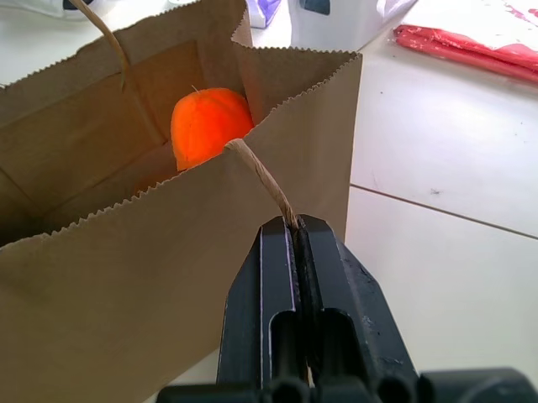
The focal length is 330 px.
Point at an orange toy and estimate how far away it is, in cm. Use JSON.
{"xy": [210, 122], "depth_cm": 18.9}
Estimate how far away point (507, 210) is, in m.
0.243
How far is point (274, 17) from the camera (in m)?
0.434
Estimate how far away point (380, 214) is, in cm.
24.5
